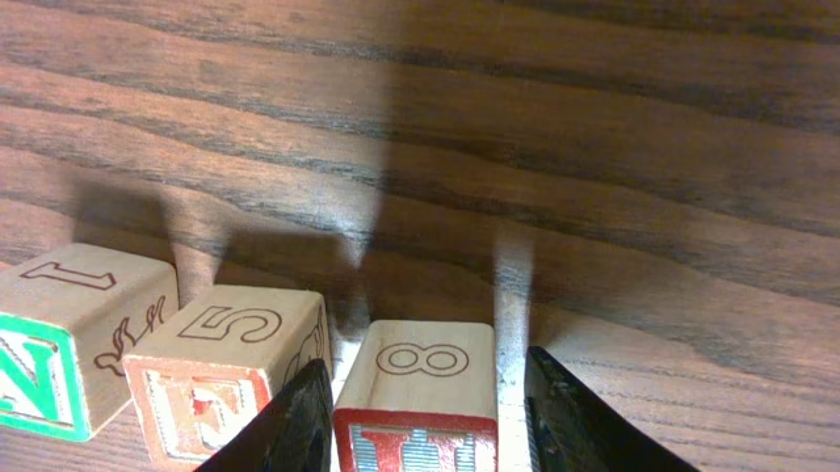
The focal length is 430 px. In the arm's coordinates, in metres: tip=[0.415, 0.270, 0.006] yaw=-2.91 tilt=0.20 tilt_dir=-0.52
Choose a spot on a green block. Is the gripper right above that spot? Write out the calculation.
Green block: at (42, 405)
Where the gripper would land: (415, 390)
Error right in the image ≈ -0.075 m
Error up in the image ≈ 0.000 m
Image right, in the arm's axes = (cos(yaw), sin(yaw)) = (cos(-2.91), sin(-2.91)) = (-0.973, -0.230)
Image up, in the arm's axes = (-sin(yaw), cos(yaw)) = (0.230, -0.973)
Move = error right × image right + error up × image up = -0.075 × (-0.973, -0.230) + 0.000 × (0.230, -0.973) = (0.073, 0.017) m
Target = tip + move = (0.415, 0.270) + (0.073, 0.017) = (0.488, 0.287) m
Distance to move = √(0.073² + 0.017²) = 0.075 m
Lined up (within 0.02 m)? 0.075 ≥ 0.02, so no
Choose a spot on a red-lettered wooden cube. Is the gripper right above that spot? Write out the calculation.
Red-lettered wooden cube: at (415, 407)
Where the gripper would land: (415, 390)
Error right in the image ≈ 0.003 m
Error up in the image ≈ 0.009 m (as if seen from straight overhead; perspective puts the point's pixel below the landing spot)
Image right, in the arm's axes = (cos(yaw), sin(yaw)) = (cos(-2.91), sin(-2.91)) = (-0.973, -0.230)
Image up, in the arm's axes = (-sin(yaw), cos(yaw)) = (0.230, -0.973)
Move = error right × image right + error up × image up = 0.003 × (-0.973, -0.230) + 0.009 × (0.230, -0.973) = (-0.001, -0.009) m
Target = tip + move = (0.415, 0.270) + (-0.001, -0.009) = (0.414, 0.261) m
Distance to move = √((-0.001)² + (-0.009)²) = 0.009 m
Lined up (within 0.02 m)? 0.009 < 0.02, so yes
